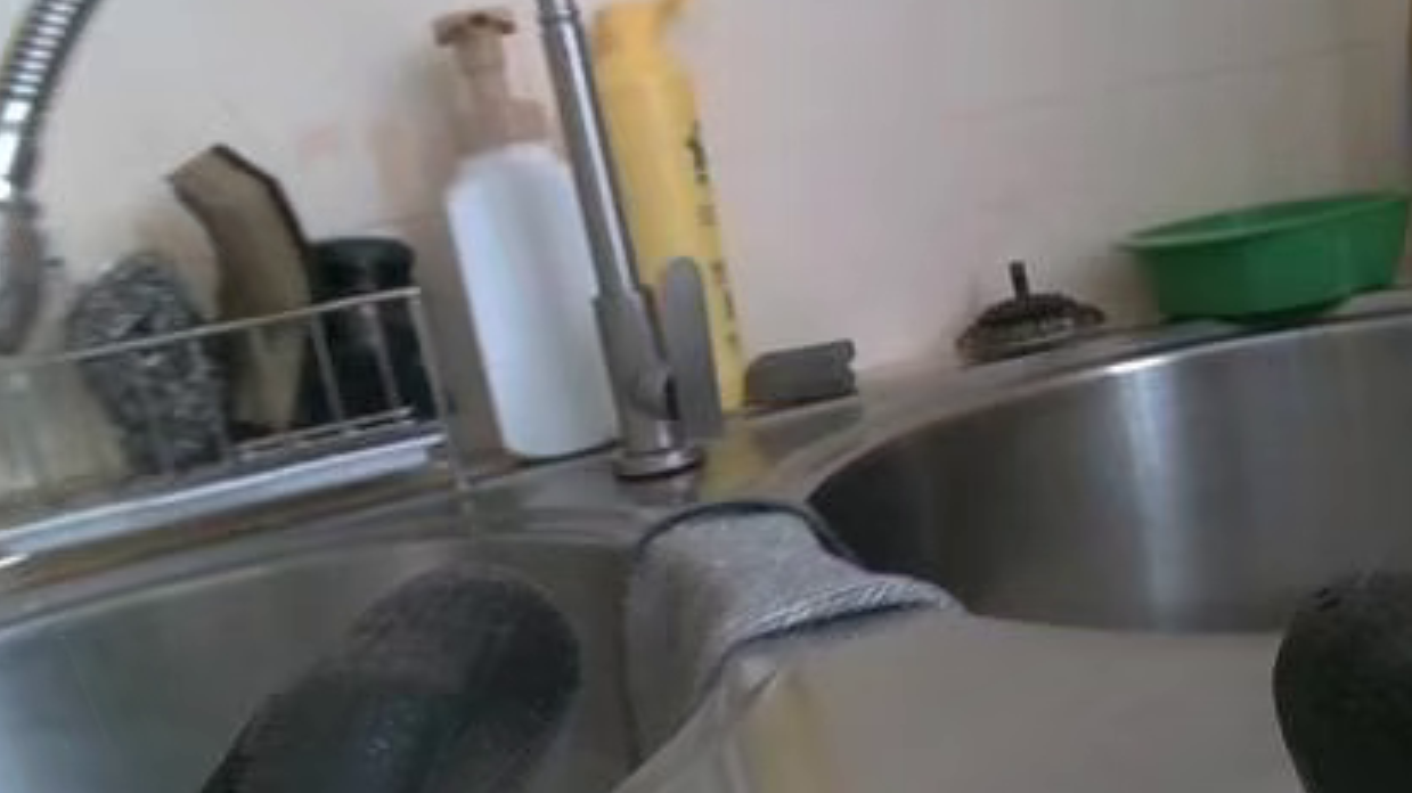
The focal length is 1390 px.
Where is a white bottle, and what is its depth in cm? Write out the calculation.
Pixel: (514, 210)
Edge pixels: (464, 16), (571, 454)
Size in pixels = sqrt((571 - 464)^2 + (454 - 16)^2) = 451 px
Physical size: about 18.7 cm
Depth = focal length * physical size / size in pixels = 1390 * 18.7 / 451 = 57.6 cm
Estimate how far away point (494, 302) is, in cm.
58.0
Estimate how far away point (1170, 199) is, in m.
0.74
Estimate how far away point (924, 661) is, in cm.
30.6
